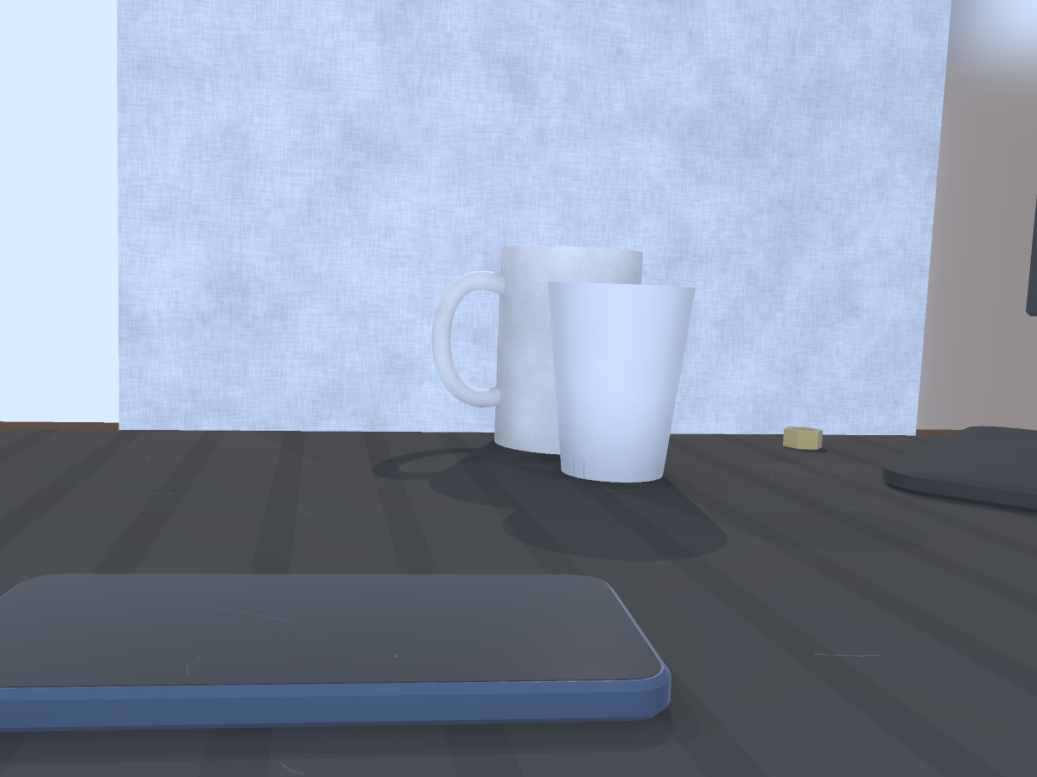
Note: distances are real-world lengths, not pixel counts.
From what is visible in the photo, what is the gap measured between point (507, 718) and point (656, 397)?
0.247 metres

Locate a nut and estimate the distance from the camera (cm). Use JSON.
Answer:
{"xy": [803, 438], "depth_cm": 52.3}

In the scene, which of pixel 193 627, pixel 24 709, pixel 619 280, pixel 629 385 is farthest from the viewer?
pixel 619 280

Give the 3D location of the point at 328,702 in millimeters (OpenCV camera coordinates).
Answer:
(-35, 57, 170)

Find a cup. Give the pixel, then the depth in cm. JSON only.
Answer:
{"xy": [617, 375], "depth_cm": 40.0}

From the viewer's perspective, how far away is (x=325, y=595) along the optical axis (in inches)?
8.68

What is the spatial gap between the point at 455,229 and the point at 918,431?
5178mm

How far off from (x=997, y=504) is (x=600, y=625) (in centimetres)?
25.6

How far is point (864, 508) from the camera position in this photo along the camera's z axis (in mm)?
376

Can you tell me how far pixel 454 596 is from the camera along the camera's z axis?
22.3 cm

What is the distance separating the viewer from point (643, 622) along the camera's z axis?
234 millimetres

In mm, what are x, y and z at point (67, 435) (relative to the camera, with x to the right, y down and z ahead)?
(-230, 24, 476)

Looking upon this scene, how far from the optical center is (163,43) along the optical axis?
79.7cm

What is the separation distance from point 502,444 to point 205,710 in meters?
0.332

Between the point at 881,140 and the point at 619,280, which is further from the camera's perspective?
the point at 881,140

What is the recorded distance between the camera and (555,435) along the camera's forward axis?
1.559 feet

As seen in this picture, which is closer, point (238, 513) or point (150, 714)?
point (150, 714)

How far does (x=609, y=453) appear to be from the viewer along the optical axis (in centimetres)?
40.8

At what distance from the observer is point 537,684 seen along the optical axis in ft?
0.577
